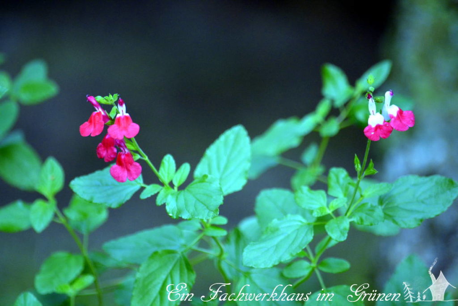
Input: How far from the camera would you say the green stem seen at (359,176) is?
Output: ~24.5 cm
Input: How far back from the lens is the flower cluster seen at (113,139)?
Output: ~23.5 cm
Input: Tell me: the serrated leaf seen at (149,243) or the pink flower seen at (376,123), which is nearer the camera?
Output: The pink flower
Input: Tell me the distance between the pink flower seen at (376,123) and the flower cluster seen at (113,139).
Output: ~10.4 cm
Input: farther from camera: the small green leaflet seen at (105,188) than the point at (329,78)? True or false?
Output: False
